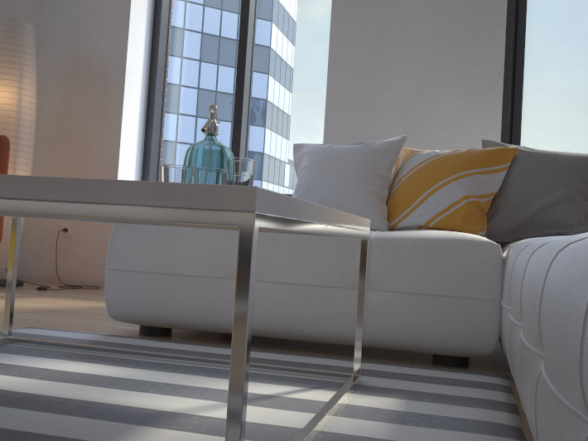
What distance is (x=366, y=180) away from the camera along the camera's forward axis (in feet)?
9.94

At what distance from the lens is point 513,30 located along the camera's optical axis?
4.40m

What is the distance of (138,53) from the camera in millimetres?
4772

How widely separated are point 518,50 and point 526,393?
364 centimetres

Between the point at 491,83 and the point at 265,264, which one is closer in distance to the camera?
the point at 265,264

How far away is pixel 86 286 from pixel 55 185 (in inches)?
147

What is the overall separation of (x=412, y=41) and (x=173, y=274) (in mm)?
2348

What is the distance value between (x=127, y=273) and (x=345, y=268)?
764 millimetres

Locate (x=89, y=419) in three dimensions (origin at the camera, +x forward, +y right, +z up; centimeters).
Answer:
(142, -39, -38)

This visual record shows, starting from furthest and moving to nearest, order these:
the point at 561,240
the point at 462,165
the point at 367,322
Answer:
the point at 462,165
the point at 367,322
the point at 561,240

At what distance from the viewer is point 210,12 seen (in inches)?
197

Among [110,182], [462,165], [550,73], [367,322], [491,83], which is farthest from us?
[550,73]

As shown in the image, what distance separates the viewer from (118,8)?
4641 mm

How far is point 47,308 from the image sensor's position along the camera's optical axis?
129 inches

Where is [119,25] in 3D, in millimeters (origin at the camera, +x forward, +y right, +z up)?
(4635, -1111, 1243)

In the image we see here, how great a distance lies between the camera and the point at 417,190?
9.70 feet

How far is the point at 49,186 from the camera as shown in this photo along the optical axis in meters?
1.00

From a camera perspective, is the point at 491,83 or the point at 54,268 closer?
the point at 491,83

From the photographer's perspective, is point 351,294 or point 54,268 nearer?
point 351,294

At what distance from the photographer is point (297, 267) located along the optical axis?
2411 millimetres

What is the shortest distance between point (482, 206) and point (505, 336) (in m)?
1.00

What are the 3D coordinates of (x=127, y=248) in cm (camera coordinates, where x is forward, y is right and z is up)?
(256, -58, -10)

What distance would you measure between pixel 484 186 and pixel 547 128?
1.76 m
